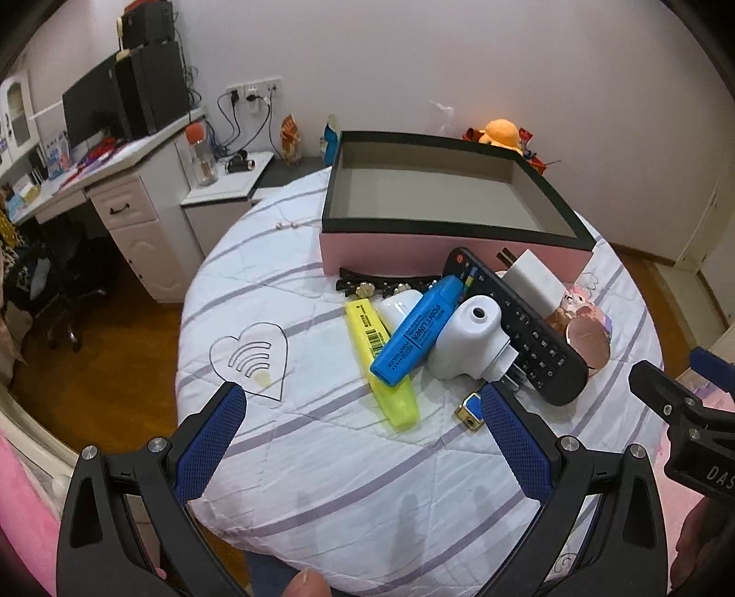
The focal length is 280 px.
<question>How far is the spot at <153, 180> located from the spot at <483, 511> in inches?</question>
<answer>43.4 inches</answer>
<question>Can you tell how far the spot at <591, 372> is from the camera in inches?</question>
<answer>5.9 inches</answer>
<question>What distance separates the spot at <213, 268> from the camera in inches?</question>
<answer>10.3 inches</answer>
<question>From where the camera stands, is the spot at <153, 180> or the spot at <417, 69> closer?</question>
<answer>The spot at <153, 180></answer>
<question>Could you estimate how much farther the spot at <370, 302> is from the camera than the spot at <483, 511> in inches?</question>
<answer>3.8 inches</answer>
